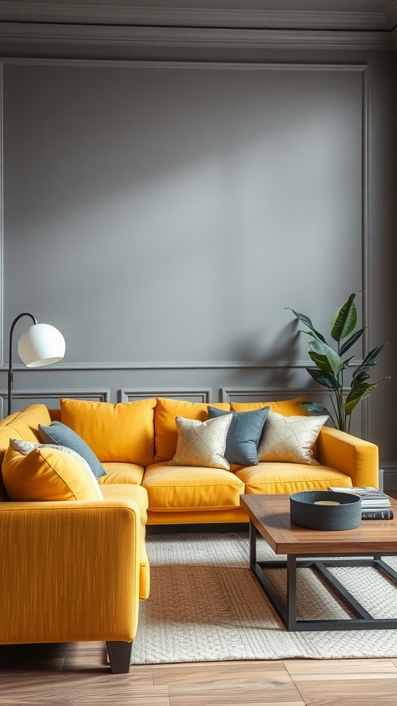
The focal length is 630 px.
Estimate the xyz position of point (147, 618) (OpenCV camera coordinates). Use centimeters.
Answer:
(-21, 108, 257)

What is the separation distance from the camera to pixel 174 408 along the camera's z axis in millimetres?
4148

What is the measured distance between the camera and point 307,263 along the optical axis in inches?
186

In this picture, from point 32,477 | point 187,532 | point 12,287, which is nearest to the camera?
point 32,477

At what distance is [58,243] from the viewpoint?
4551 millimetres

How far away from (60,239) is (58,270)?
0.73ft

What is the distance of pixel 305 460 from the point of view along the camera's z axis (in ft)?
12.7

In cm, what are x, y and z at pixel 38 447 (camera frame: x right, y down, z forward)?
(-62, 37, 246)

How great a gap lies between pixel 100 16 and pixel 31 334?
2545 mm

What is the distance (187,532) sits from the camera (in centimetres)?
379

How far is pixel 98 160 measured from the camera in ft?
15.0

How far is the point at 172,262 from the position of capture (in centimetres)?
461

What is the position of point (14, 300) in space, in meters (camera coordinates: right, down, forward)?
(-1.32, -0.38, 4.53)

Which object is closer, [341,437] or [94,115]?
[341,437]

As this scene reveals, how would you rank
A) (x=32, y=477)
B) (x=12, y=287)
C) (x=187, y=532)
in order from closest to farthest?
(x=32, y=477) < (x=187, y=532) < (x=12, y=287)

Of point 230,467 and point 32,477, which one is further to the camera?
point 230,467

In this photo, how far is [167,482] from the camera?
11.4ft

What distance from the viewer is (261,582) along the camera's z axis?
9.47 ft

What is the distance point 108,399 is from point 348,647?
8.79 ft

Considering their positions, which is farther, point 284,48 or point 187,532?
point 284,48

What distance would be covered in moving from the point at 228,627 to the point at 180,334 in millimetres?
2483

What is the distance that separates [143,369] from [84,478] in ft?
7.55

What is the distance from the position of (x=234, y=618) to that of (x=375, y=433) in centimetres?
259
